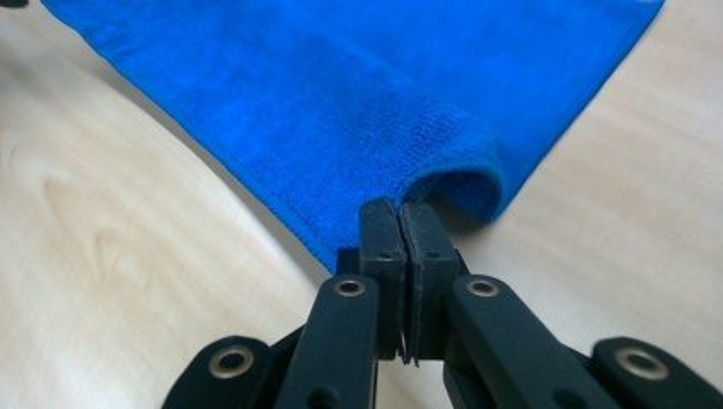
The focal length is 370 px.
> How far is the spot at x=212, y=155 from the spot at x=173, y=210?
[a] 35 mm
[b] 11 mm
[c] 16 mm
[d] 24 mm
a
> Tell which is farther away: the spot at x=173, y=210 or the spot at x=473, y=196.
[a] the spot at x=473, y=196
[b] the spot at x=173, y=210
b
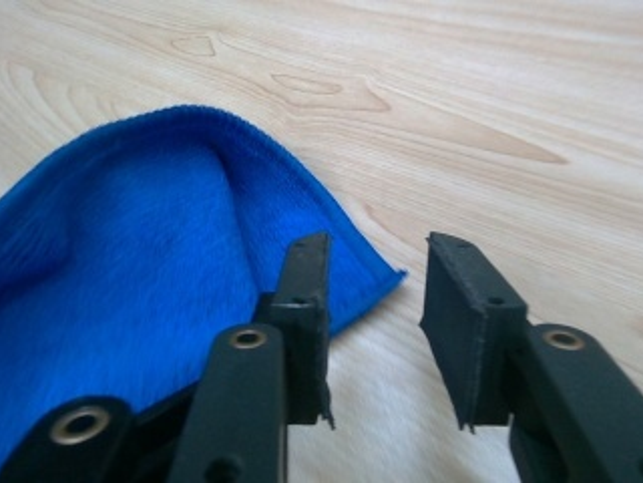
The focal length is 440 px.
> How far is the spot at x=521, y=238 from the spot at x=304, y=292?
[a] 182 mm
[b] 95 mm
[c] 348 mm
b
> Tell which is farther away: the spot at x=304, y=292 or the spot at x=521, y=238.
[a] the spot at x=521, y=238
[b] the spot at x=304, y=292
a
